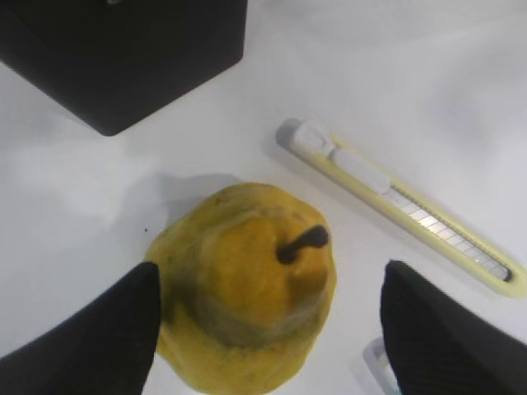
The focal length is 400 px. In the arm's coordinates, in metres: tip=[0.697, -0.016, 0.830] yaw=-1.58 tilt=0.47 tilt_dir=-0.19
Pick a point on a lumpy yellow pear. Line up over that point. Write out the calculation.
Lumpy yellow pear: at (247, 280)
Spot straight below the gripper: (271, 291)
Offset right in the image ≈ -0.009 m
Offset up in the image ≈ 0.007 m
Image right, in the arm's axes = (cos(yaw), sin(yaw)) = (cos(-1.58), sin(-1.58)) = (-0.009, -1.000)
Image up, in the arm's axes = (-sin(yaw), cos(yaw)) = (1.000, -0.009)
Move = offset right · image right + offset up · image up = -0.009 · (-0.009, -1.000) + 0.007 · (1.000, -0.009) = (0.007, 0.009) m
Target = tip + move = (0.697, -0.016) + (0.007, 0.009) = (0.704, -0.007) m
Distance to move = √(0.007² + 0.009²) = 0.011 m
Lined up before moving (within 0.02 m)? 0.011 < 0.02, so yes
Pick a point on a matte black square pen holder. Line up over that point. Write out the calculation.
Matte black square pen holder: at (123, 49)
Spot straight below the gripper: (271, 291)
Offset right in the image ≈ -0.046 m
Offset up in the image ≈ 0.073 m
Image right, in the arm's axes = (cos(yaw), sin(yaw)) = (cos(-1.58), sin(-1.58)) = (-0.009, -1.000)
Image up, in the arm's axes = (-sin(yaw), cos(yaw)) = (1.000, -0.009)
Move = offset right · image right + offset up · image up = -0.046 · (-0.009, -1.000) + 0.073 · (1.000, -0.009) = (0.073, 0.045) m
Target = tip + move = (0.697, -0.016) + (0.073, 0.045) = (0.770, 0.029) m
Distance to move = √(0.073² + 0.045²) = 0.086 m
Lined up before moving (within 0.02 m)? 0.086 ≥ 0.02, so no
